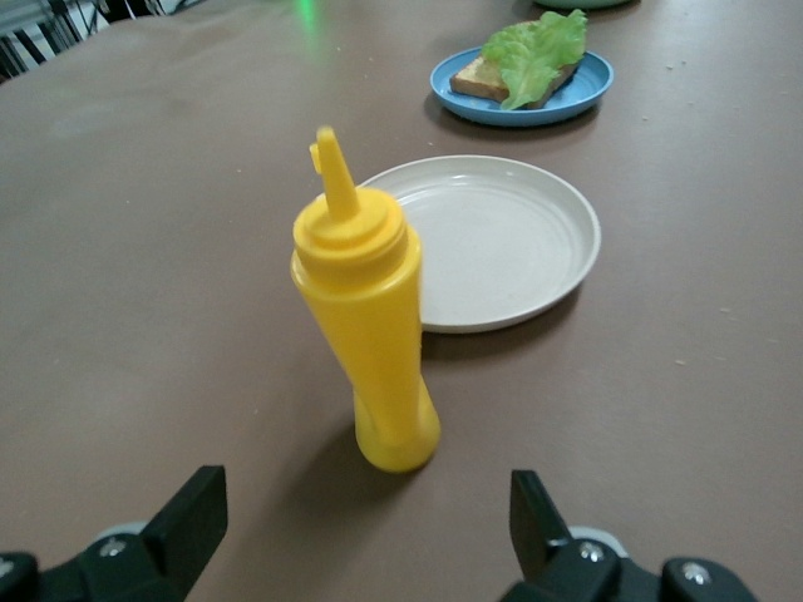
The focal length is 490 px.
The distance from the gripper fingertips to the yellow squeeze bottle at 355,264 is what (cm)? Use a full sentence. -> The yellow squeeze bottle at 355,264 is located 7.4 cm from the end effector's fingertips.
